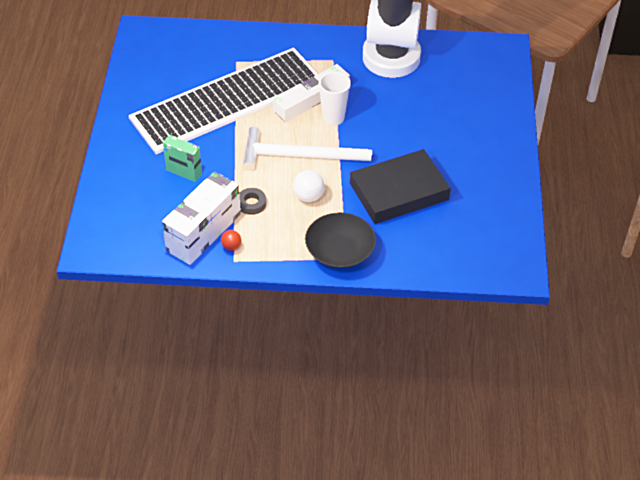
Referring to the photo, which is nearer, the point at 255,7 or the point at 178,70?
the point at 178,70

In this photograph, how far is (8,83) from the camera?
378.6 centimetres

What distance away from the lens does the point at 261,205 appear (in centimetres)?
252.7

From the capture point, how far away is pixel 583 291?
3281mm

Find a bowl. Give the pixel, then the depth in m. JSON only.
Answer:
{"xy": [340, 239], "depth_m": 2.489}

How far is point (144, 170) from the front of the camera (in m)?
2.615

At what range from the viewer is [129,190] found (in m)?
2.577

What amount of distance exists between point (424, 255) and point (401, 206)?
11.9 centimetres

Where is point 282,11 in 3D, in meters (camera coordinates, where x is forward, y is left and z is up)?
(4.021, 0.125, 0.762)

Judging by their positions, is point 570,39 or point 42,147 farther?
point 42,147

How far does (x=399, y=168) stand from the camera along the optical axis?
2573 millimetres

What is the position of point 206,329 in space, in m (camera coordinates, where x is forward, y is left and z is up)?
(3.188, 0.300, -0.237)

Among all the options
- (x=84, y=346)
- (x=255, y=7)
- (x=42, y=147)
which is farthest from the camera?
(x=255, y=7)

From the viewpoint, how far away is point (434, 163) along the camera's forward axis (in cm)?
263.6

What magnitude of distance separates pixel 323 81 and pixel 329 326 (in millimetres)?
790

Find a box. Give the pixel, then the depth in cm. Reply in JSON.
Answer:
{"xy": [399, 186], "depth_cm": 254.0}

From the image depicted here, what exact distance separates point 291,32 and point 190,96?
1.093 feet

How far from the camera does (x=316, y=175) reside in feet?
8.279

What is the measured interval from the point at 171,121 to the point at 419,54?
1.976 feet
